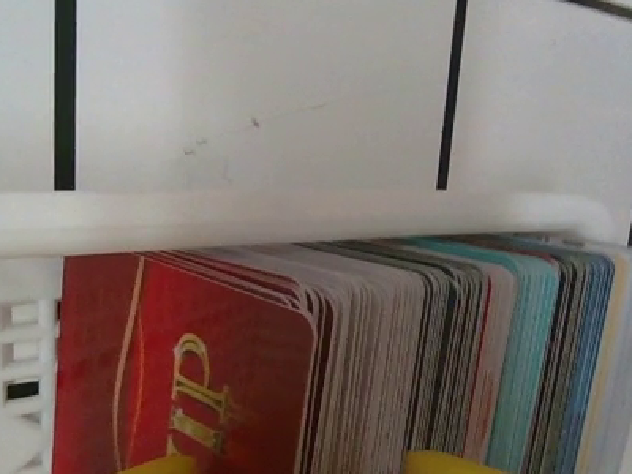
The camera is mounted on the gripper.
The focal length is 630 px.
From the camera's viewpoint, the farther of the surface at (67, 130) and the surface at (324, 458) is the surface at (67, 130).
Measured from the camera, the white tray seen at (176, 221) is 10 cm away.
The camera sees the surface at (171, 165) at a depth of 13 cm.
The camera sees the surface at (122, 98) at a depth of 12 cm.
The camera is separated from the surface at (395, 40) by 16 cm.
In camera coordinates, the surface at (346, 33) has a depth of 15 cm.
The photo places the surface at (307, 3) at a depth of 14 cm.
